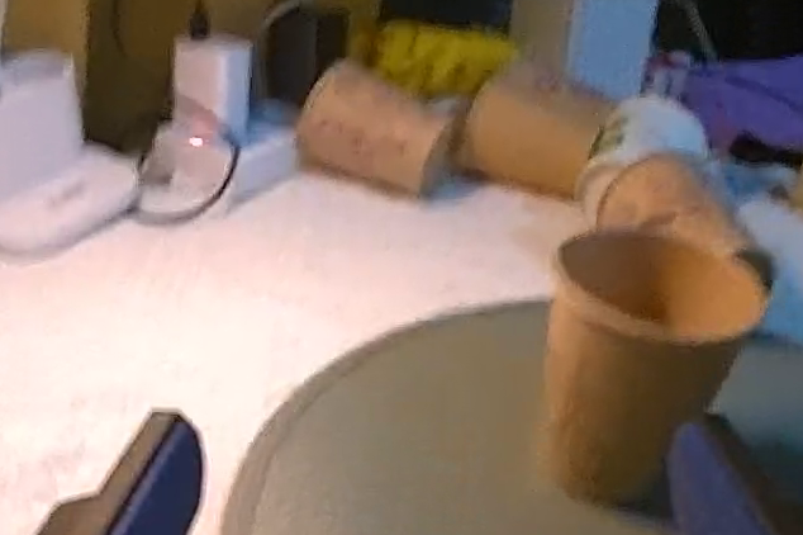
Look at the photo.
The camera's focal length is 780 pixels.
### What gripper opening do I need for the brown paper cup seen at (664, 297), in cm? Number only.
5.9

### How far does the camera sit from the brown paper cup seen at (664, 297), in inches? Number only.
11.0

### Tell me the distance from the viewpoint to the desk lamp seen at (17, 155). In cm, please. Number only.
37.9

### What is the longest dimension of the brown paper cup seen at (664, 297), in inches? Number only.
3.7

